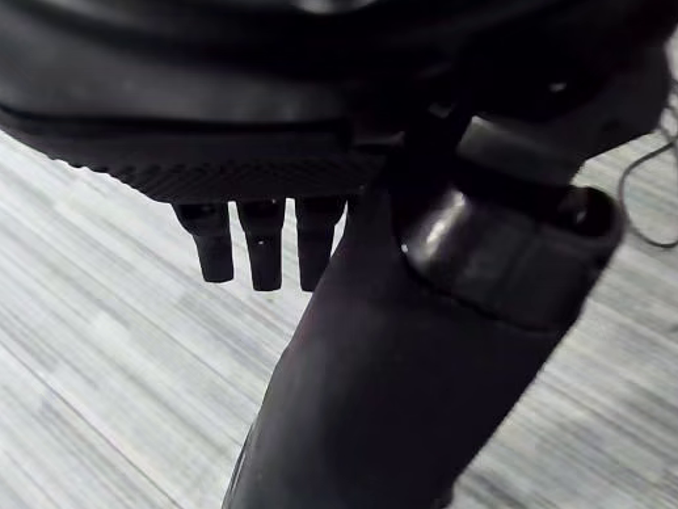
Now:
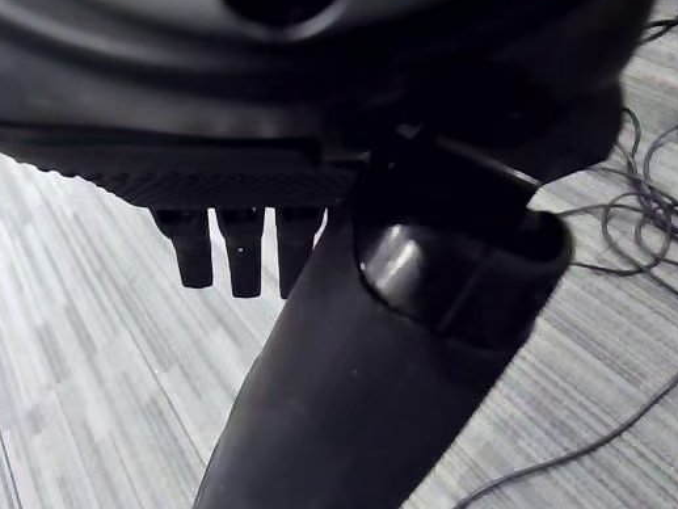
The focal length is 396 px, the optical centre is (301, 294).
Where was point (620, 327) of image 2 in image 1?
hidden
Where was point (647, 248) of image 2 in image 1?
hidden
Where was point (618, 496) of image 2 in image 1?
hidden
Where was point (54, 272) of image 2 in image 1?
out of view
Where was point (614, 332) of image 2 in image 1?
hidden
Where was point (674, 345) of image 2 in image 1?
hidden
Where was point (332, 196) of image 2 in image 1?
on the gripper
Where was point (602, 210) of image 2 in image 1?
hidden
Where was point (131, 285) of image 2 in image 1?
out of view
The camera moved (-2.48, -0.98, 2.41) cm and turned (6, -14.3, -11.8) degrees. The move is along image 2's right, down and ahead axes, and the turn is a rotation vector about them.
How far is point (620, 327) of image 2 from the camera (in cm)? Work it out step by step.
Match in image 1: hidden, so can't triangulate
Depth by eye ~ 57.4 cm
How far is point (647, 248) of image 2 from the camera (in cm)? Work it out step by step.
Match in image 1: hidden, so can't triangulate
Depth by eye ~ 61.0 cm
